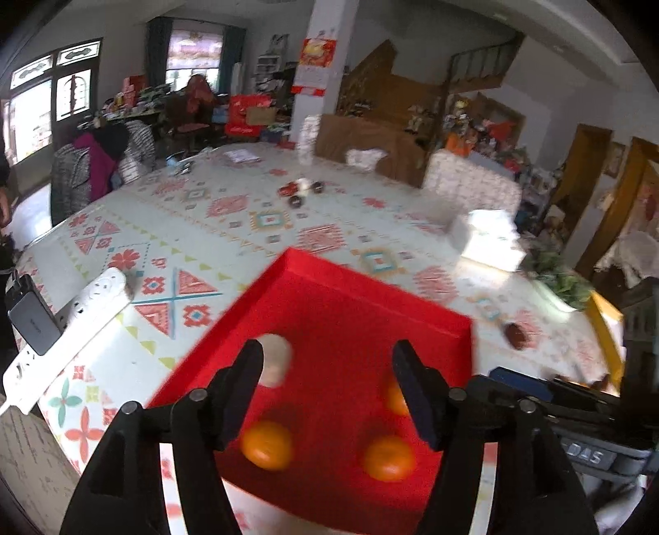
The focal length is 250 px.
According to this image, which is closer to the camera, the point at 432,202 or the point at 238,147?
the point at 432,202

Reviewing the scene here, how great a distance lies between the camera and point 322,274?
0.945 ft

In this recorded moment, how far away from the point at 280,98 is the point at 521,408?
296.5cm

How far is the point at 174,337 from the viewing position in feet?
0.679

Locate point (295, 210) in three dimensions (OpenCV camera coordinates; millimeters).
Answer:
(-58, -116, 428)

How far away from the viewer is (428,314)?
10.43 inches

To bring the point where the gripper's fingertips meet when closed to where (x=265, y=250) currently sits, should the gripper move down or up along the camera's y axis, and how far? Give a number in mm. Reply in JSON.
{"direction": "up", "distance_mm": 70}

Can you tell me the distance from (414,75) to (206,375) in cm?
485.8

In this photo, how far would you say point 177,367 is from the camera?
0.153 metres

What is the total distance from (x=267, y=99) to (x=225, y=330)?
2781mm

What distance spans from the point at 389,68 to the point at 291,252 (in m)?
4.723

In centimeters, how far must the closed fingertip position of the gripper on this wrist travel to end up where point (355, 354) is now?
11.1

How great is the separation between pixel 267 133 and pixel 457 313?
2.574 metres

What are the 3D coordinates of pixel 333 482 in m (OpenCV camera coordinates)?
(0.003, 0.148, 0.139)

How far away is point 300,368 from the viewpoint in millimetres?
211

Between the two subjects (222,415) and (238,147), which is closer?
(222,415)

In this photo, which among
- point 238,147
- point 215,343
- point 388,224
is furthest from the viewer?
point 238,147

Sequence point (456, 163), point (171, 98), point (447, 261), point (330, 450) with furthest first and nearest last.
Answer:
point (171, 98), point (456, 163), point (447, 261), point (330, 450)

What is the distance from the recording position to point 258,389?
0.187 meters

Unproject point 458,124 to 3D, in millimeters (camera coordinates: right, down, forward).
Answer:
(1400, -1654, 2108)

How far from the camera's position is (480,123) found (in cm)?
223.7

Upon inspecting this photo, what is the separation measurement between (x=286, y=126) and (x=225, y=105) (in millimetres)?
1194

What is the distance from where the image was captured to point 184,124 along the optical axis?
8.108 feet

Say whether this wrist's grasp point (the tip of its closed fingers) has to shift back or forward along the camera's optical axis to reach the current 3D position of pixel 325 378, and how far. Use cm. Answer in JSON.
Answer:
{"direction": "forward", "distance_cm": 7.8}

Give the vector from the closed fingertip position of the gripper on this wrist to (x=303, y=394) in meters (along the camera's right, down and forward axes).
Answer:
(-0.020, 0.061, 0.062)

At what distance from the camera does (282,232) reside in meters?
0.370

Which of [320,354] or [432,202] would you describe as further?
[432,202]
